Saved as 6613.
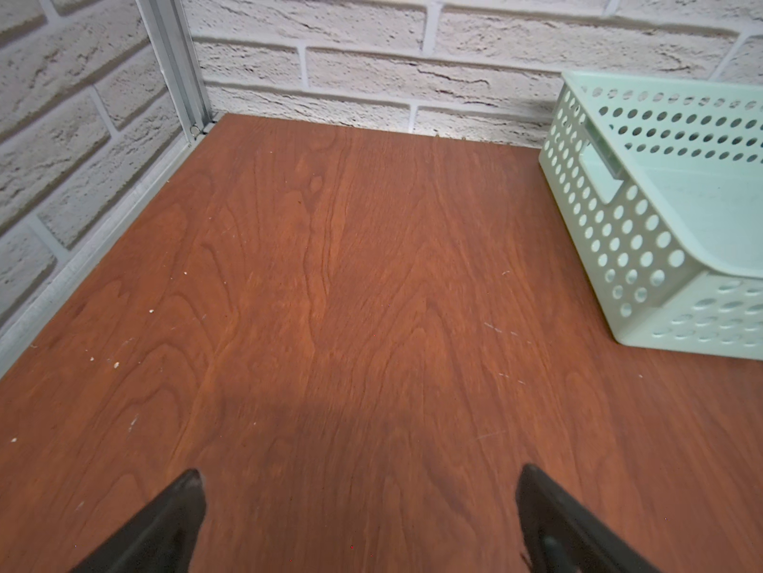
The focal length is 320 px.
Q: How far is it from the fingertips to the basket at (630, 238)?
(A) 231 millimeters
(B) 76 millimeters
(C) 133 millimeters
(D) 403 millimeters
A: (A) 231 millimeters
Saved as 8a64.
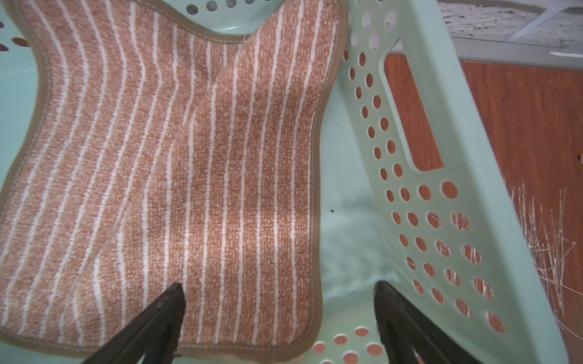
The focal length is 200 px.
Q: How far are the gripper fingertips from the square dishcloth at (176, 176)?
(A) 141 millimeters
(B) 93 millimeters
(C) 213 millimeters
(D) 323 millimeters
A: (B) 93 millimeters
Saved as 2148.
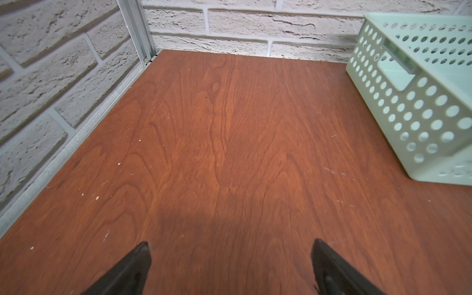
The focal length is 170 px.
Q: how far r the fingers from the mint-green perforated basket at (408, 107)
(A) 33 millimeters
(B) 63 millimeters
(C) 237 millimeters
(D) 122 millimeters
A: (C) 237 millimeters
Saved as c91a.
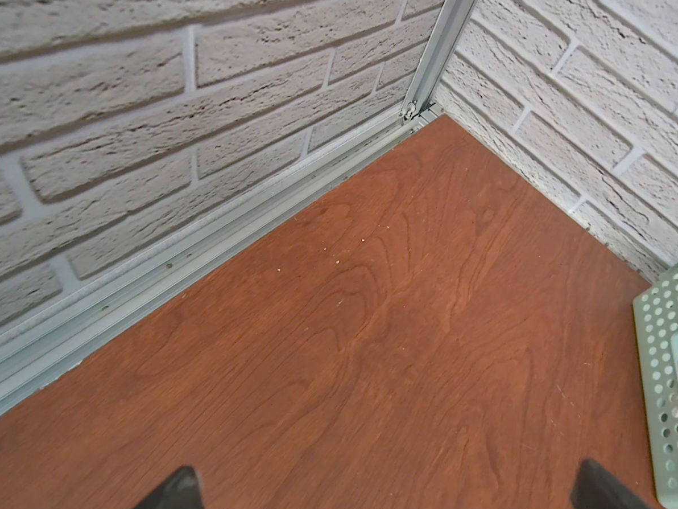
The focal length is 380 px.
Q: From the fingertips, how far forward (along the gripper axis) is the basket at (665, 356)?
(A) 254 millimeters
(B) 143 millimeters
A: (A) 254 millimeters
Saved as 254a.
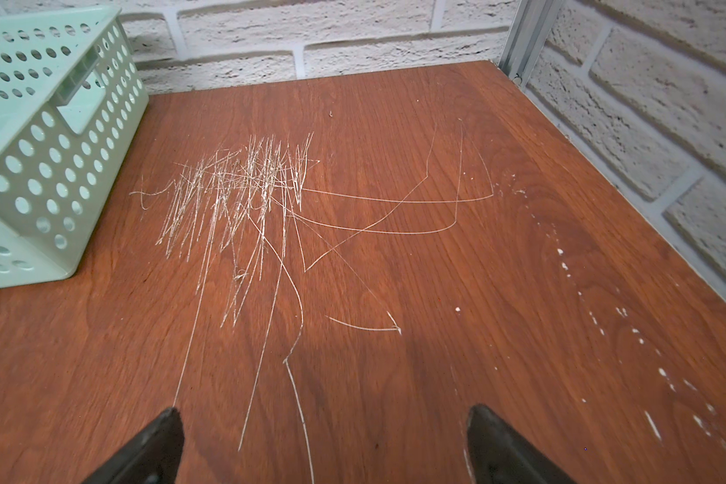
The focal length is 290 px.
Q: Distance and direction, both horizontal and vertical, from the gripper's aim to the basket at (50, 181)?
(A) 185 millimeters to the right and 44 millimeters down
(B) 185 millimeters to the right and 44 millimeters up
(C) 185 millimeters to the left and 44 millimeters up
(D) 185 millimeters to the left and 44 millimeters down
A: (C) 185 millimeters to the left and 44 millimeters up
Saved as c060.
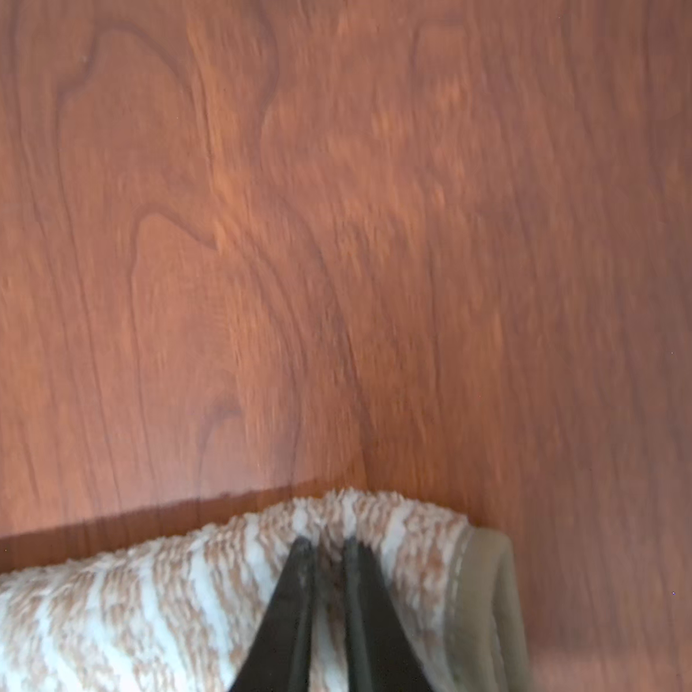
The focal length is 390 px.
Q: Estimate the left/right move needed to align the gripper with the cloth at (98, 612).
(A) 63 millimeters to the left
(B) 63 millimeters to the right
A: (A) 63 millimeters to the left
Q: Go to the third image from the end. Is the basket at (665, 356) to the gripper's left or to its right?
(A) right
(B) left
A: (A) right
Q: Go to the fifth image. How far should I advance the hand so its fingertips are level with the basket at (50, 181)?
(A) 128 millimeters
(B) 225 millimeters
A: (A) 128 millimeters
